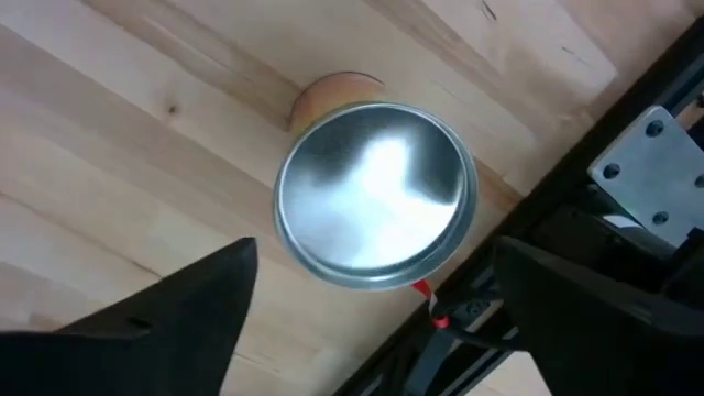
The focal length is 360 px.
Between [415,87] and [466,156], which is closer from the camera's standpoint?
[466,156]

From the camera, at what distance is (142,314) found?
0.206 feet

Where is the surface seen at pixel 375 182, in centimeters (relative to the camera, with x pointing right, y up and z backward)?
(0.9, 0.5, -12.5)

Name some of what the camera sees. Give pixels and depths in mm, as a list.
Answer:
- can [375,193]: 127 mm

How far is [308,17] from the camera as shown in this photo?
19.1 cm

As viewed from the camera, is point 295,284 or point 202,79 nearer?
point 202,79

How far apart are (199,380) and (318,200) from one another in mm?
67

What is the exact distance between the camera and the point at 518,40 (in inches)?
7.67

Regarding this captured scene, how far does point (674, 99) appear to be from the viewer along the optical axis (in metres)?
0.19

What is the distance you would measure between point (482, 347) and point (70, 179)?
11.34 inches

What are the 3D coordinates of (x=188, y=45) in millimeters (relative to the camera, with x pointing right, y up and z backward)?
(-88, 84, -196)

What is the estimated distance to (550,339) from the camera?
0.268ft

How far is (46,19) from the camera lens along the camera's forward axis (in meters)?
0.19

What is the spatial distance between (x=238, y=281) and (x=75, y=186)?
0.20 meters

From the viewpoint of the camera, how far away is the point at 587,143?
0.690ft

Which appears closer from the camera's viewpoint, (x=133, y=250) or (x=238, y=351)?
(x=133, y=250)

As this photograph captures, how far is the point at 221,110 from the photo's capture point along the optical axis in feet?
0.69

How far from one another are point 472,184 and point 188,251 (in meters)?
0.20
